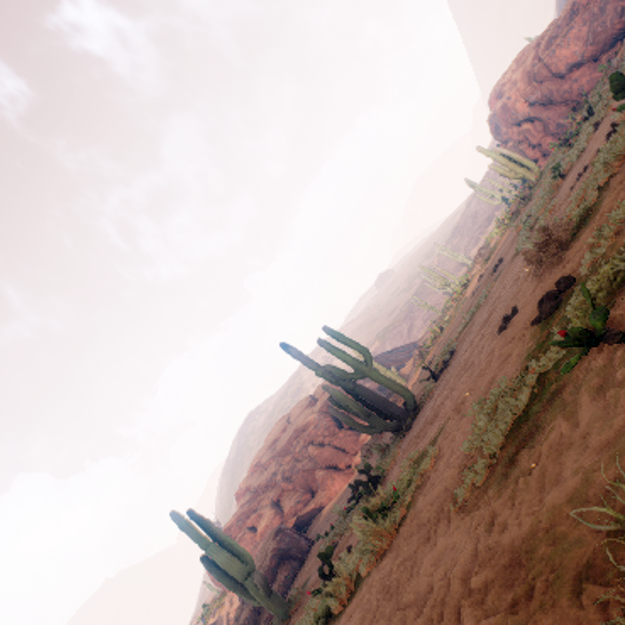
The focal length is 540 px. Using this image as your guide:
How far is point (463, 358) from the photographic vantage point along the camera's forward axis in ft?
36.6

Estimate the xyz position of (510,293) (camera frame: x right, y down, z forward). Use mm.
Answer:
(3508, -319, 10111)

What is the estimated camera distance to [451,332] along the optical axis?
18.6 metres

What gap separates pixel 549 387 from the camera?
407 centimetres

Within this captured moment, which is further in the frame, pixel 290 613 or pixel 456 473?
pixel 290 613

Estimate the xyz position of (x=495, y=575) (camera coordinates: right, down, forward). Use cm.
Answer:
(96, 140, 295)

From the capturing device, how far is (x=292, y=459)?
1014 inches

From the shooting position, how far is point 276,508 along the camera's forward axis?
79.2 feet

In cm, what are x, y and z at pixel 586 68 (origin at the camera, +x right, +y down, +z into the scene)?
(1375, -1232, 2917)

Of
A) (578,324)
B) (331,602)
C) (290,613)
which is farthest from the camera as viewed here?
(290,613)

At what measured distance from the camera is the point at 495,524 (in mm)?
3321

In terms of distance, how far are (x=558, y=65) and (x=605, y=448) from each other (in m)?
32.1

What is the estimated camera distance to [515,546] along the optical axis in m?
2.96

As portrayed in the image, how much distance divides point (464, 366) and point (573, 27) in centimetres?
2613

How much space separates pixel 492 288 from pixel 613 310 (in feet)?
36.8

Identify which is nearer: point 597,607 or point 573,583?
point 597,607

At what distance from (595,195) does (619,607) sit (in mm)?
6647

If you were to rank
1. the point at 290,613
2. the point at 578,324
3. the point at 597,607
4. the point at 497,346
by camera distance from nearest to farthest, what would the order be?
the point at 597,607 → the point at 578,324 → the point at 497,346 → the point at 290,613

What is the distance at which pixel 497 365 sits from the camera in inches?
269

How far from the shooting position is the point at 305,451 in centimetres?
2516

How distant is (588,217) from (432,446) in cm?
355

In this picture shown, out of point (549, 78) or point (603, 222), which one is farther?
point (549, 78)

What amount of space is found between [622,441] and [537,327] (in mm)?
3420
